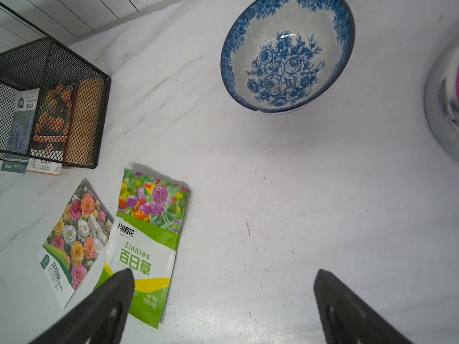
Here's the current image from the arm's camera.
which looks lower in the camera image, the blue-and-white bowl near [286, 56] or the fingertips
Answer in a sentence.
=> In the camera image, the fingertips appear lower than the blue-and-white bowl near [286, 56].
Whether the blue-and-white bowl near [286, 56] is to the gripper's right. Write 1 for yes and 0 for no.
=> 1
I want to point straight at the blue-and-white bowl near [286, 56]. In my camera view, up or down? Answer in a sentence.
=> Head up to aim at the blue-and-white bowl near [286, 56].
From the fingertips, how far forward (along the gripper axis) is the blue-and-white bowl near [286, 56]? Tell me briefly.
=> Still 192 mm.
